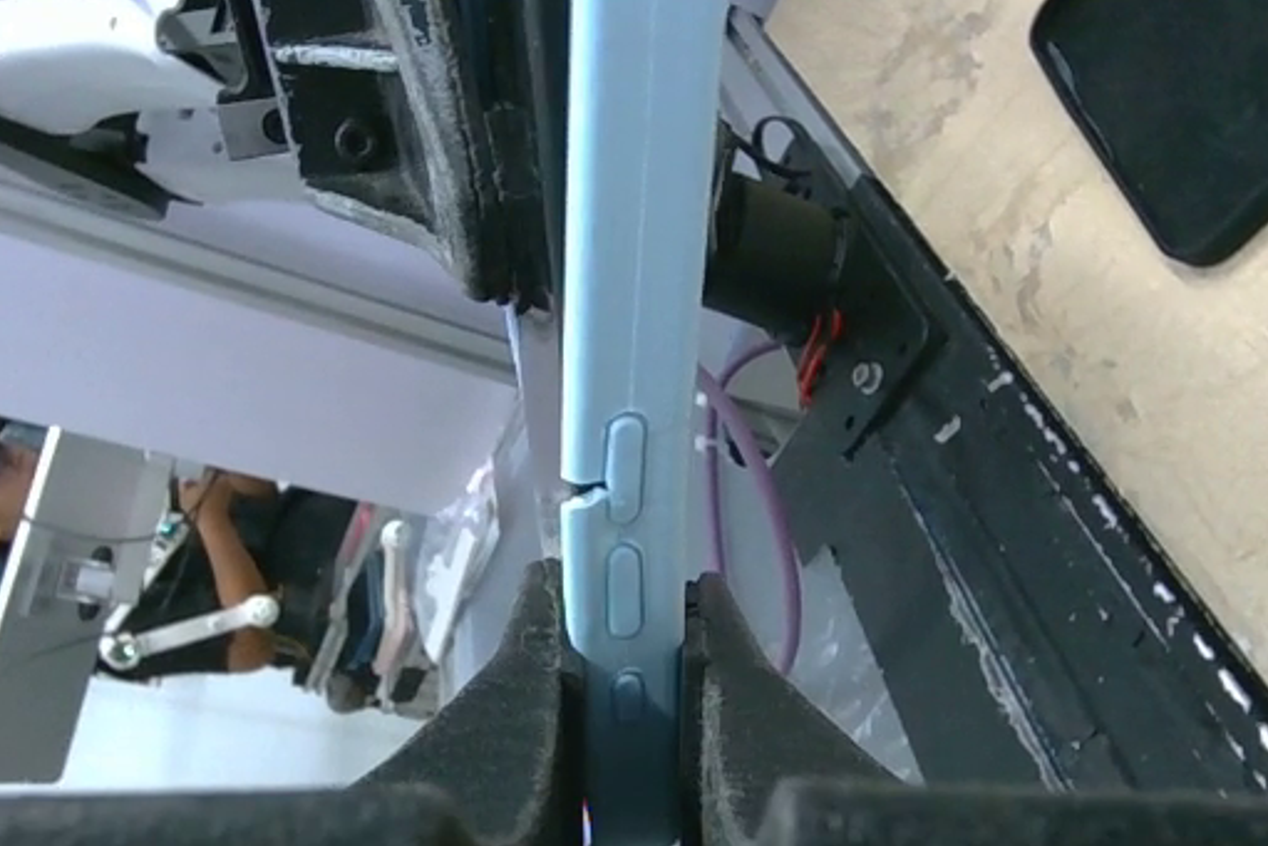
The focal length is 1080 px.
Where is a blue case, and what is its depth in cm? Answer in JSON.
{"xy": [621, 18], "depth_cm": 7.9}
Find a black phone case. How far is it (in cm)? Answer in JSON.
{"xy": [1222, 75], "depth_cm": 33.0}
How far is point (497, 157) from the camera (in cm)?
11.7
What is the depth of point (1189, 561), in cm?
30.6
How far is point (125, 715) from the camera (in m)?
2.465
